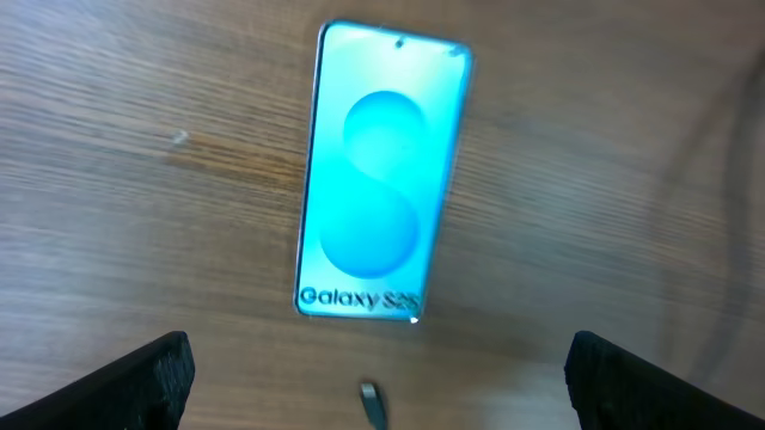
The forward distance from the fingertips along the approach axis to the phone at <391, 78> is 118 mm.
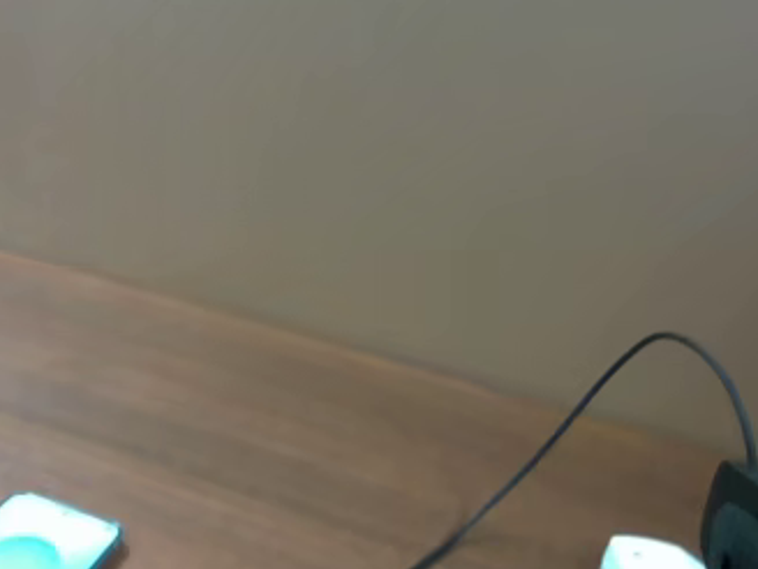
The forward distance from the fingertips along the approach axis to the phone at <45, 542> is 206 mm.
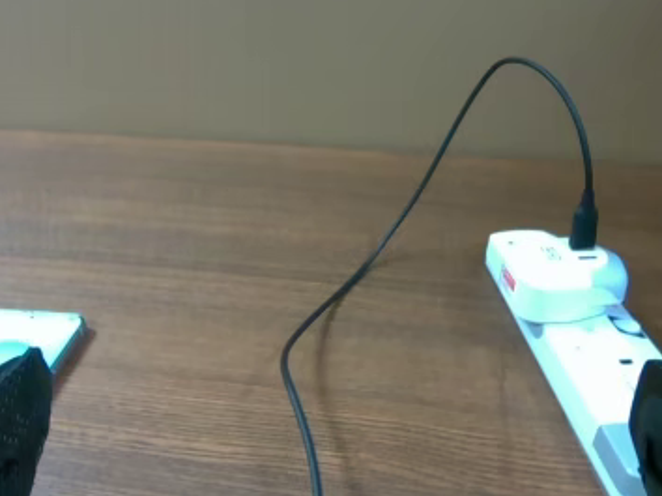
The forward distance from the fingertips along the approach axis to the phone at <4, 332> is 215 mm.
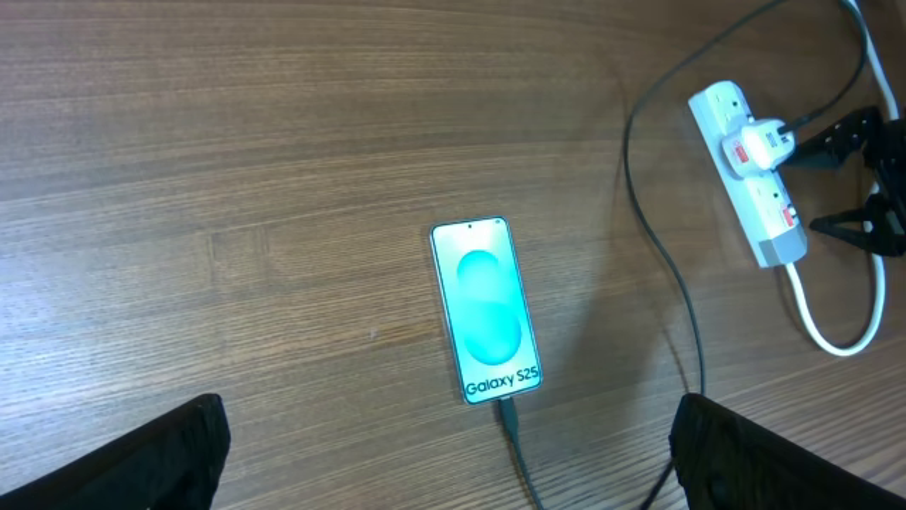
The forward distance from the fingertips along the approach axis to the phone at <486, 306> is 250 mm.
